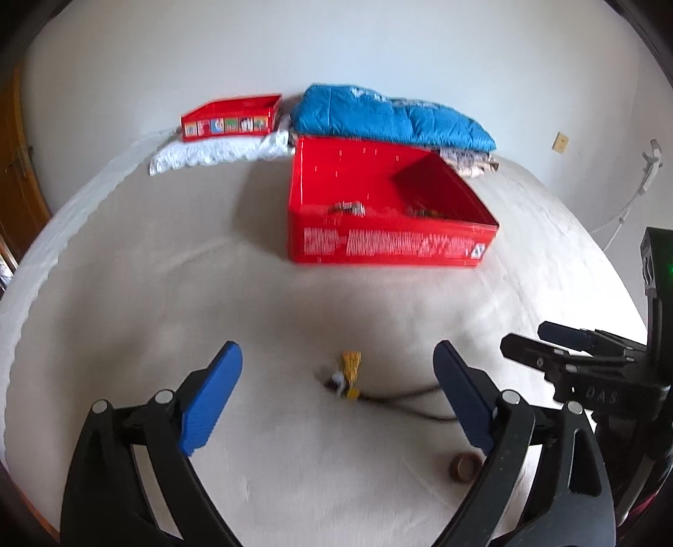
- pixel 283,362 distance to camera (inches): 8
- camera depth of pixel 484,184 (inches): 20
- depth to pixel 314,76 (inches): 23
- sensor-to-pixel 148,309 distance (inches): 8
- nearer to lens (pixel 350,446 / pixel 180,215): pixel 350,446
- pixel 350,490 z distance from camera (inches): 5
